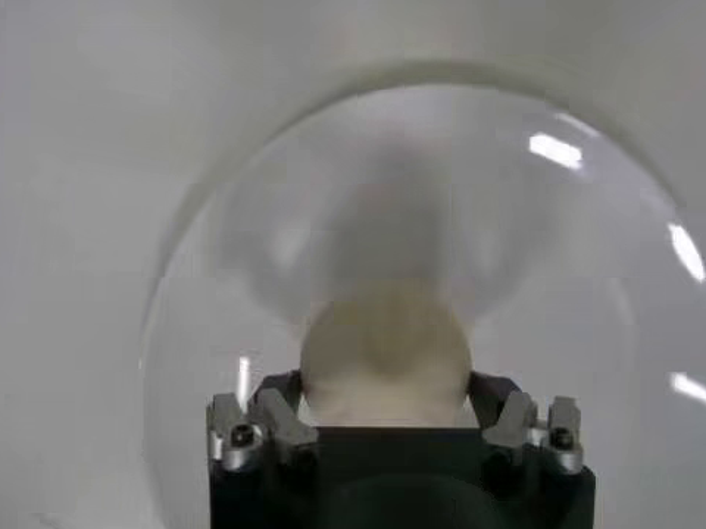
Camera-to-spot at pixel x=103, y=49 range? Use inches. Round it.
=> Approximately 10 inches.
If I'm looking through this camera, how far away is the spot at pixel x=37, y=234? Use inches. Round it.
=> Approximately 10 inches.
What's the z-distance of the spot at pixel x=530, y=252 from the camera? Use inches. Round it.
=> Approximately 11 inches.
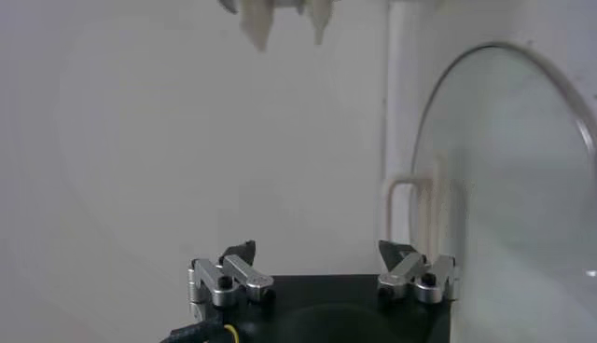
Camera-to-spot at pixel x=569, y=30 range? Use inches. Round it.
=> Approximately 6 inches.
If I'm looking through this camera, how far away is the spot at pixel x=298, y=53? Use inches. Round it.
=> Approximately 23 inches.
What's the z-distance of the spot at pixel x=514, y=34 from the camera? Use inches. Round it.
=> Approximately 8 inches.
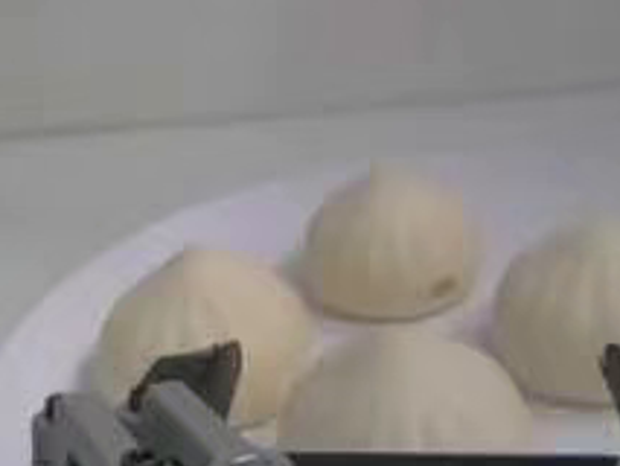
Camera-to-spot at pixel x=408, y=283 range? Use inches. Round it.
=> Approximately 16 inches.
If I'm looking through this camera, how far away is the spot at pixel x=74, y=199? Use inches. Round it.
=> Approximately 24 inches.
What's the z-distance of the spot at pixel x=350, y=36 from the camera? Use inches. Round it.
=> Approximately 25 inches.
